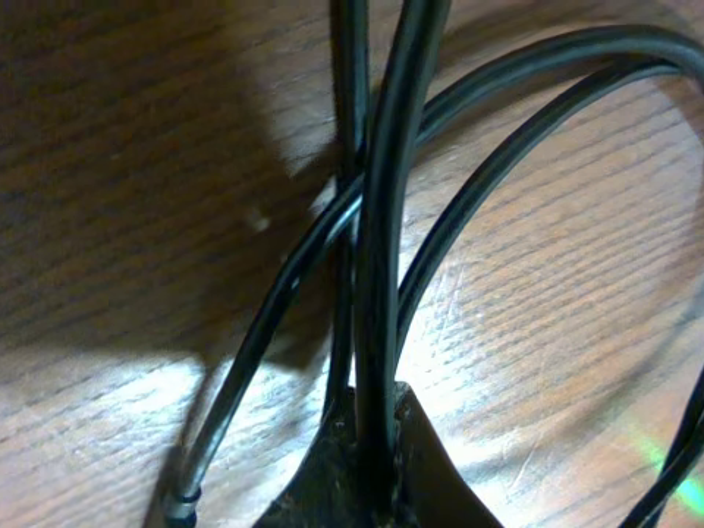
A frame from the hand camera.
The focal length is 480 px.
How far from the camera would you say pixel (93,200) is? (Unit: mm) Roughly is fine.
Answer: 78 mm.
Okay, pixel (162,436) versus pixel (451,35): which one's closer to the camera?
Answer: Pixel (451,35).
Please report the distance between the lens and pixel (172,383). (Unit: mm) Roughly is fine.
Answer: 99 mm.
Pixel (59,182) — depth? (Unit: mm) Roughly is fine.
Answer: 75 mm.
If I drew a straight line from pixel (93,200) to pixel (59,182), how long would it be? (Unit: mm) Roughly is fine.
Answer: 5 mm.
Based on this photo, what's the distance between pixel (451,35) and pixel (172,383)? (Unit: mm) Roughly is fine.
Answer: 86 mm.
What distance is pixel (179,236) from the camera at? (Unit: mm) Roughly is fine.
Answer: 85 mm.
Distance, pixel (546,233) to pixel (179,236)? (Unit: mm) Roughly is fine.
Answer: 82 mm.
